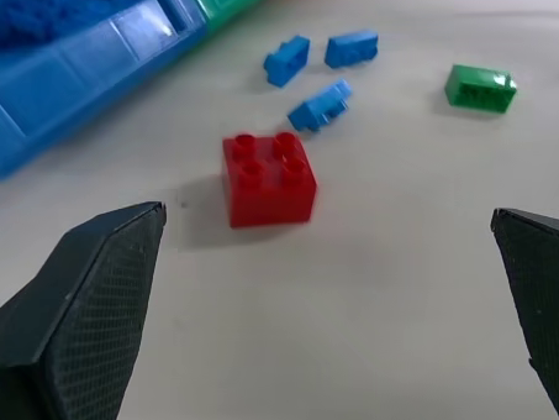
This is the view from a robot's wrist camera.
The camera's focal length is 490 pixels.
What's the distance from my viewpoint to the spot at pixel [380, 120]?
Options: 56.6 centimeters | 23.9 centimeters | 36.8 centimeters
23.9 centimeters
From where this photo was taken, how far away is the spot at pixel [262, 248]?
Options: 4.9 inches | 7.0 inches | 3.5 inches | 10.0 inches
7.0 inches
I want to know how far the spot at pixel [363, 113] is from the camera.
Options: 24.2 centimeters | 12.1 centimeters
24.2 centimeters
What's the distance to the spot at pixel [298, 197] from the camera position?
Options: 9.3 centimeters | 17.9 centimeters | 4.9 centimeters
17.9 centimeters
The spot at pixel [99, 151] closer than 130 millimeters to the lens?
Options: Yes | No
No
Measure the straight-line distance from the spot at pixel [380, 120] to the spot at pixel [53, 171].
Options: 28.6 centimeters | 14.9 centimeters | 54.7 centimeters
14.9 centimeters
